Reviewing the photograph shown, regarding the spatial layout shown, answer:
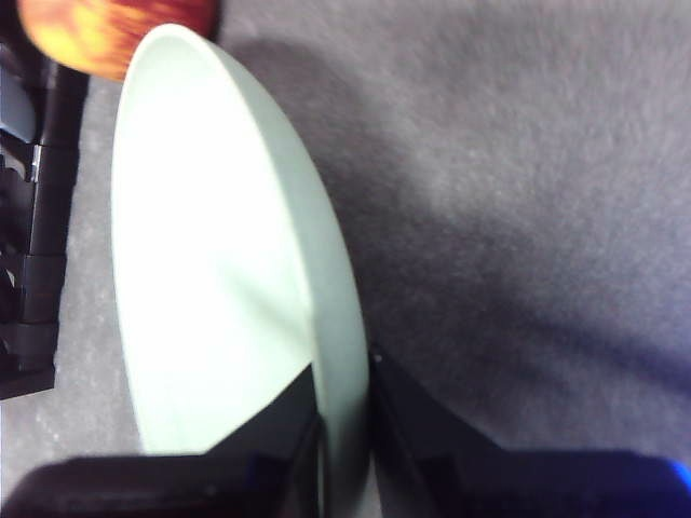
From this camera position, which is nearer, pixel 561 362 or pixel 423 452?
pixel 423 452

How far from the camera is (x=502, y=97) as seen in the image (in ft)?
0.48

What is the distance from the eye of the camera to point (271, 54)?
202mm

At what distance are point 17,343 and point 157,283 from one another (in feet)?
0.55

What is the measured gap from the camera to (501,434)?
5.94 inches

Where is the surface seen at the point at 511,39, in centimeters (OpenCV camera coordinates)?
(4.6, -6.5, 14.4)

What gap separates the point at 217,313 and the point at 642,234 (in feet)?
0.52

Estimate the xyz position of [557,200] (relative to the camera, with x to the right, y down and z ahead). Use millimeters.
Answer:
(57, -17, 138)

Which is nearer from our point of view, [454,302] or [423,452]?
[423,452]

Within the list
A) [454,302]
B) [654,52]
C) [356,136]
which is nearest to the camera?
[654,52]

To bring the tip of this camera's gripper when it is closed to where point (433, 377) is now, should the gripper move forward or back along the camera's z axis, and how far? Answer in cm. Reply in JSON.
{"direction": "forward", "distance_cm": 3.1}

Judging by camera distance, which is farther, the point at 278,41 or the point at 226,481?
the point at 278,41

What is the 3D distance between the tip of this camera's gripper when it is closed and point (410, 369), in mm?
42

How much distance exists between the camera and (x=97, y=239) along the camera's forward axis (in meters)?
0.31

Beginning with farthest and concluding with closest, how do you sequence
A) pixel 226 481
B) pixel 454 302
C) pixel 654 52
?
pixel 454 302 > pixel 654 52 > pixel 226 481

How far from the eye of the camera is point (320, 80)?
0.19 metres

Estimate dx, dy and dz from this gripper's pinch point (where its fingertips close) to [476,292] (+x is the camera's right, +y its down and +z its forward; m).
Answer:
(0.038, -0.016, 0.020)

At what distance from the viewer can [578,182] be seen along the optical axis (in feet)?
0.44

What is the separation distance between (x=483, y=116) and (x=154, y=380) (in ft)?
0.61

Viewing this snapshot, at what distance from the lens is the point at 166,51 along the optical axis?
0.507 feet

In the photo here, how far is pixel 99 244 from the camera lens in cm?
31.0

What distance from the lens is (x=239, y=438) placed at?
0.274ft

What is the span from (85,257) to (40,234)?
0.03 meters

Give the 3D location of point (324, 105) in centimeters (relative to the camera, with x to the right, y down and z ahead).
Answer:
(-1.1, -5.9, 18.7)

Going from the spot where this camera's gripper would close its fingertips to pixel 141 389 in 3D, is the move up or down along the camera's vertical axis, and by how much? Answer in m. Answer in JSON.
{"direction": "down", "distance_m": 0.035}

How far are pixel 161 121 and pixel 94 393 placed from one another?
229mm

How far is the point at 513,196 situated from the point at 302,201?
7.4cm
